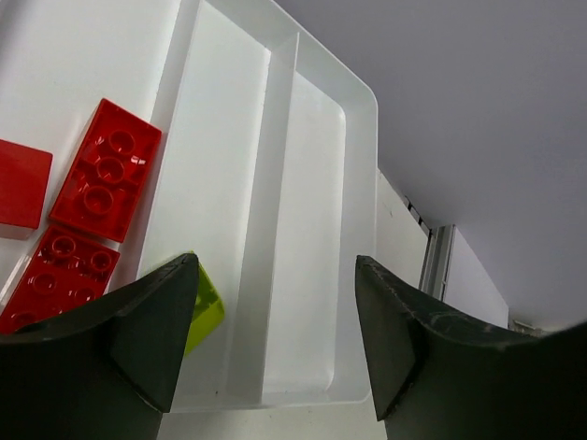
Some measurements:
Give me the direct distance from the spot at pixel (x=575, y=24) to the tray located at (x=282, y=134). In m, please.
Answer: approximately 0.259 m
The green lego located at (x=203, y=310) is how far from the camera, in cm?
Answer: approximately 19.3 cm
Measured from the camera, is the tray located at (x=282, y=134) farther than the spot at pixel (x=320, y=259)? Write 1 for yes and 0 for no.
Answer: 0
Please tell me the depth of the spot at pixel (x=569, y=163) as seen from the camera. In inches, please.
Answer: approximately 15.3 in
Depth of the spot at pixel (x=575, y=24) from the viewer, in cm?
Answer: approximately 29.9 cm
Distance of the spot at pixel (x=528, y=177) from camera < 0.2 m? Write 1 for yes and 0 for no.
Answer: 0
